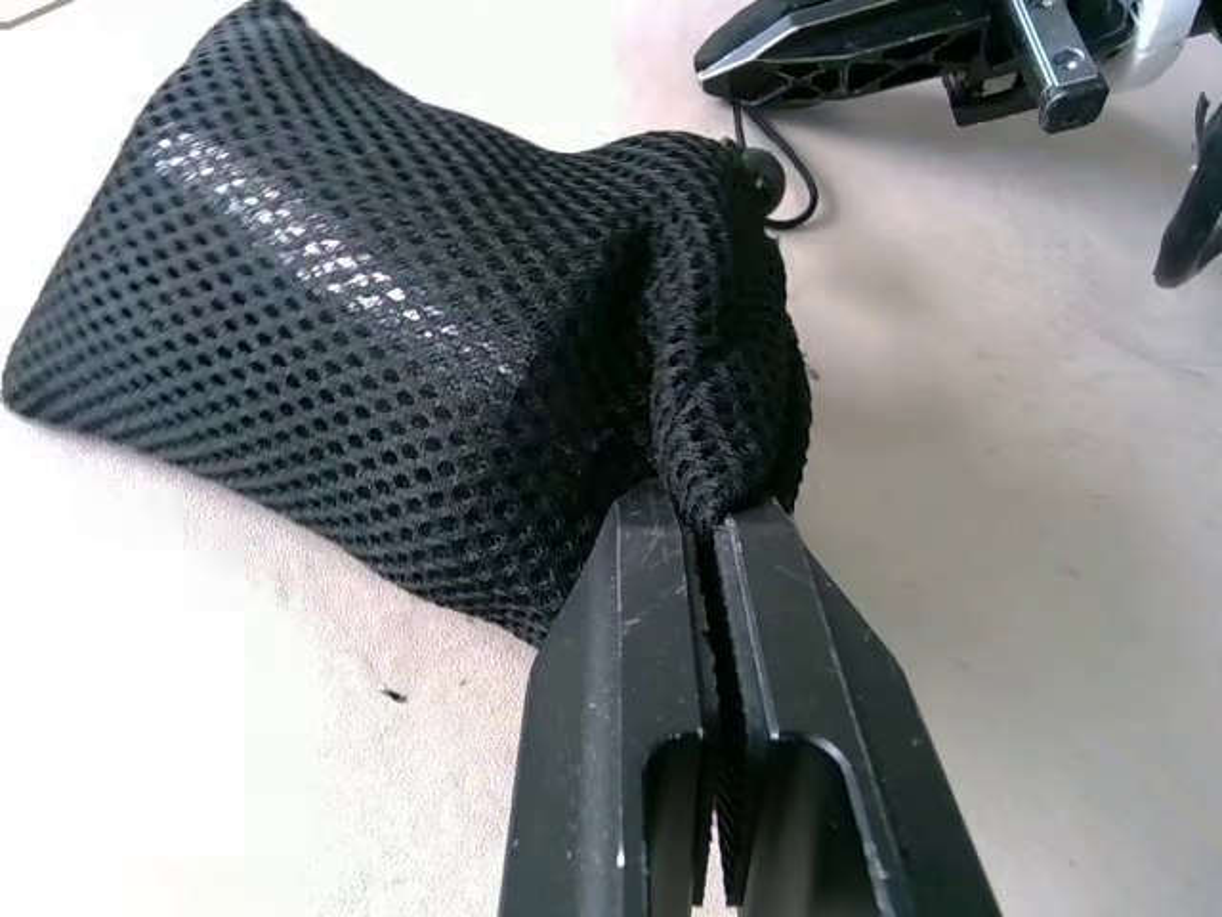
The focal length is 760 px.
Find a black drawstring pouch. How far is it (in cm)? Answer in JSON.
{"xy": [422, 365], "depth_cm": 9.7}
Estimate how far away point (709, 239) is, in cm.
10.2
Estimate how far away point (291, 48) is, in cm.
11.8
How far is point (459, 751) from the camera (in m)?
0.116
